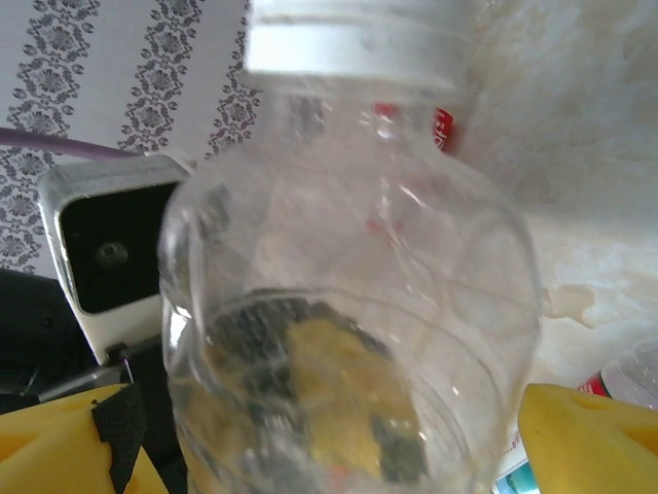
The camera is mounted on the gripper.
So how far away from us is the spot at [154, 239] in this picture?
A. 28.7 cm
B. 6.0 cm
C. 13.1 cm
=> C
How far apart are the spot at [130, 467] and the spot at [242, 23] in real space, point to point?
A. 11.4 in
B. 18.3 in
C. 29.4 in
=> C
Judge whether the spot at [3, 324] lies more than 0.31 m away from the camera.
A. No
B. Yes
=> A
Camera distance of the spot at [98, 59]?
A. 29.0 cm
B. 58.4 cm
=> B
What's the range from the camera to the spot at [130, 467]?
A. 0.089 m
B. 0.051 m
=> A
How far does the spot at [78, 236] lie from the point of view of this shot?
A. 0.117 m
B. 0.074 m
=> A
